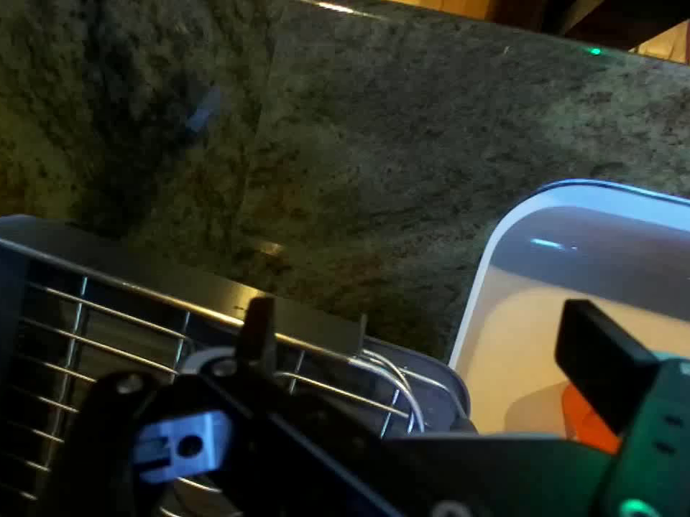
Of the two, the spot at pixel [185, 470] and the spot at pixel [324, 53], the farther is the spot at pixel [324, 53].
Of the spot at pixel [499, 398] and the spot at pixel [373, 444], the more distant from the viewpoint is the spot at pixel [499, 398].
The distance from the camera to the spot at pixel [463, 266] comes out to 61 centimeters.
The distance from the camera to the spot at pixel [384, 151] is 59 centimeters.
The range from the camera to the spot at pixel [69, 72] is 62 centimeters.
The direct distance between the spot at pixel [69, 72] and the spot at pixel [384, 151] works out to 39 centimeters.
